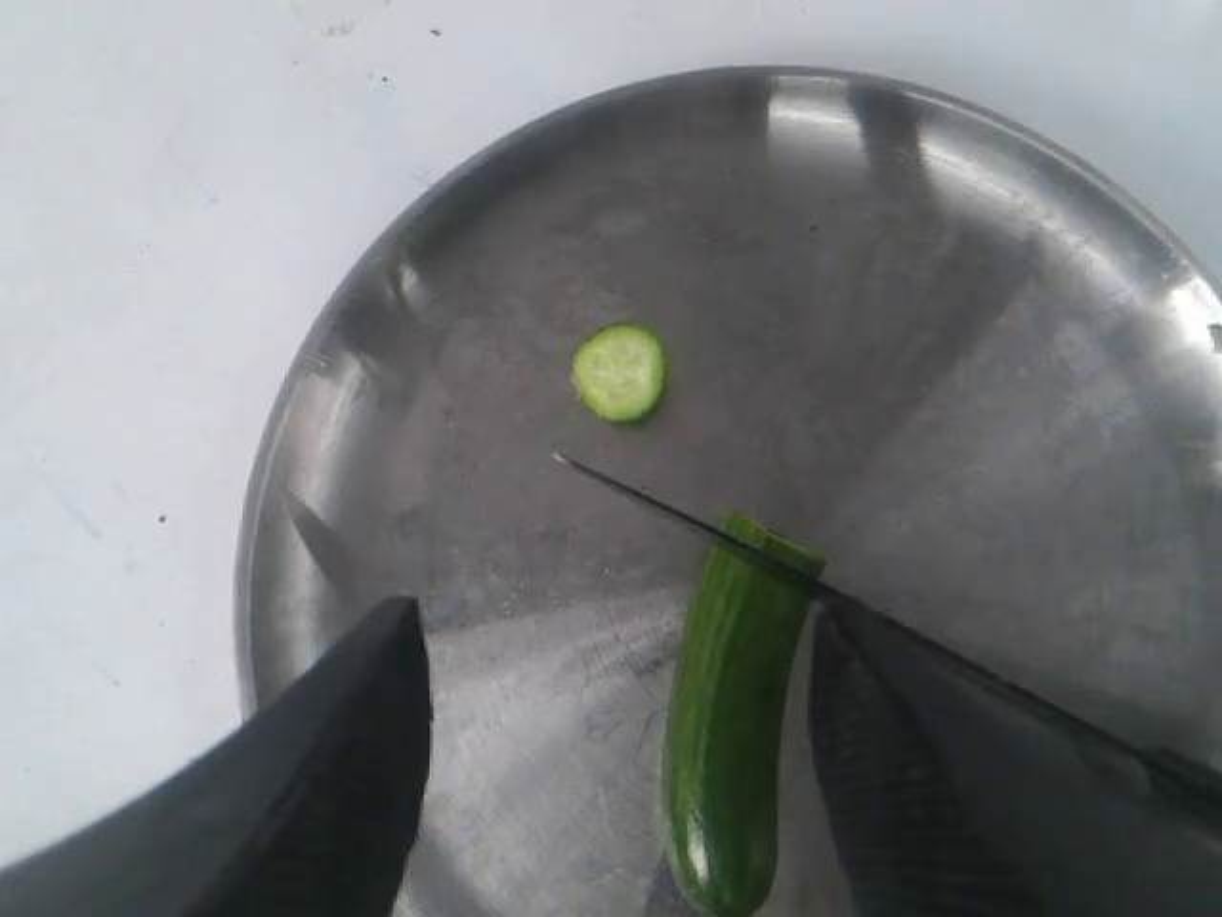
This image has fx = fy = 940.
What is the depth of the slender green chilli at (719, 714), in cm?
20.6
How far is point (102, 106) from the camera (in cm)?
26.0
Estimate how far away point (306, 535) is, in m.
0.227
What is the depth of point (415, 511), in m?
0.231
